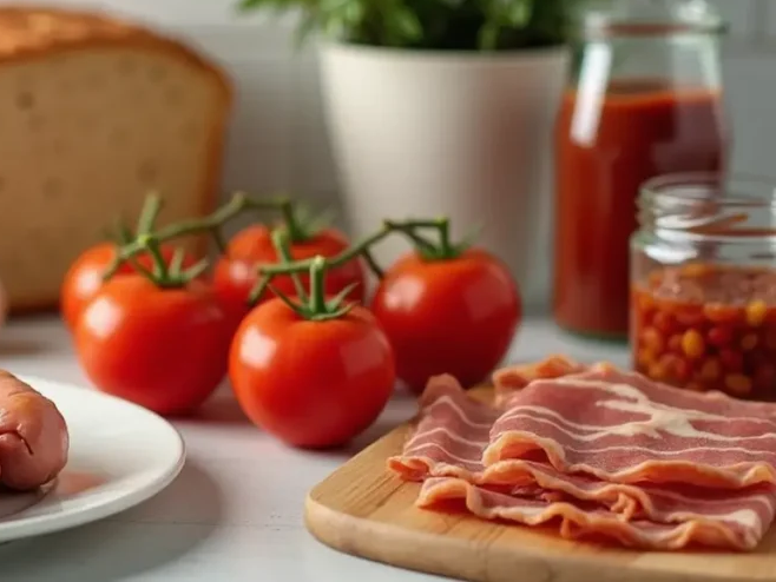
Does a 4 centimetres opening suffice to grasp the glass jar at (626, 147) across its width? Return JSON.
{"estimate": false}
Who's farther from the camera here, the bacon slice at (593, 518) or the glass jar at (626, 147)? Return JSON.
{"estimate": "glass jar"}
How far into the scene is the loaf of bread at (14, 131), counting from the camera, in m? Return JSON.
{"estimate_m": 1.263}
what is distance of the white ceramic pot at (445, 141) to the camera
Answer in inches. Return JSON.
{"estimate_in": 49.2}
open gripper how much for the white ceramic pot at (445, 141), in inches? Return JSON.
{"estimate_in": 4.5}
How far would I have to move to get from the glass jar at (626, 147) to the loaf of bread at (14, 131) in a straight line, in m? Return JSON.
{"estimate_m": 0.290}
